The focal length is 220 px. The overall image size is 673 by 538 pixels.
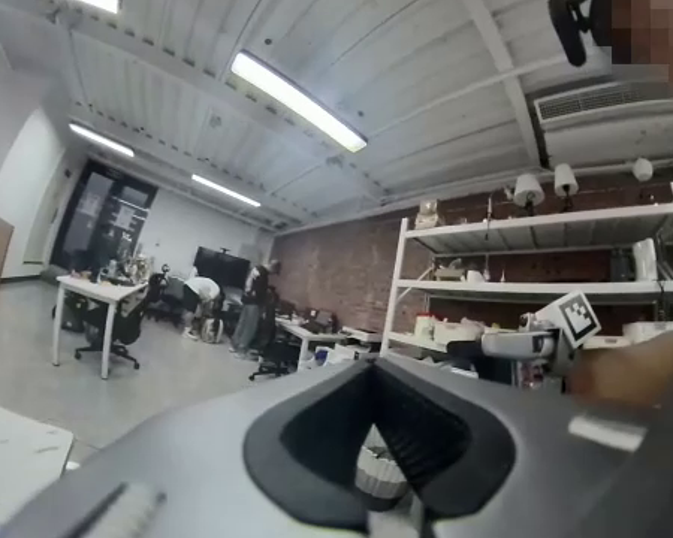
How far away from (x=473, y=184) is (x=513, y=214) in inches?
20.53

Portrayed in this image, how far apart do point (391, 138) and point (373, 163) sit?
1.709 feet

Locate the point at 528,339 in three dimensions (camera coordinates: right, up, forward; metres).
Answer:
(0.225, -0.090, 0.209)

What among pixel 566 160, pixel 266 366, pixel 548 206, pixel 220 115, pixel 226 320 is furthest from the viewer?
pixel 226 320

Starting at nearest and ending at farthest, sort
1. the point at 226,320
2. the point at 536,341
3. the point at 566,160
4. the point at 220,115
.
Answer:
the point at 536,341 < the point at 566,160 < the point at 220,115 < the point at 226,320

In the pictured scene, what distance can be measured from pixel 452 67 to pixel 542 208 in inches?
56.81

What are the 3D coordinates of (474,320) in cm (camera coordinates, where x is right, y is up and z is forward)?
(120.4, -47.7, 175.5)

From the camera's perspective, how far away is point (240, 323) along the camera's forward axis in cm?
354.5

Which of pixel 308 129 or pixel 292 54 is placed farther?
pixel 308 129

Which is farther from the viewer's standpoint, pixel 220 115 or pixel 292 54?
pixel 220 115

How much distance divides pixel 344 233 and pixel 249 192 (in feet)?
6.374

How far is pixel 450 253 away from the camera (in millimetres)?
2074

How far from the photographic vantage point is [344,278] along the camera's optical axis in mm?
3341

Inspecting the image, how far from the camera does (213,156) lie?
3107 mm

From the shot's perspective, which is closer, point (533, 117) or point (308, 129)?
point (533, 117)

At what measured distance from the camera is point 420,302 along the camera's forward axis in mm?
2270

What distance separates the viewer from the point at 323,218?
4.226 meters

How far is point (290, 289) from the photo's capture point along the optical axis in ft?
14.513

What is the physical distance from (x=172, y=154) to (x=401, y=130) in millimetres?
3583

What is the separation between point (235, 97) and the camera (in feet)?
5.877

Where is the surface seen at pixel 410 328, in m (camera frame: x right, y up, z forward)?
(0.781, -0.644, 2.306)

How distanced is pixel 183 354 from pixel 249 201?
259.9 cm

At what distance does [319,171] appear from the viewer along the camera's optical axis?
3017 mm
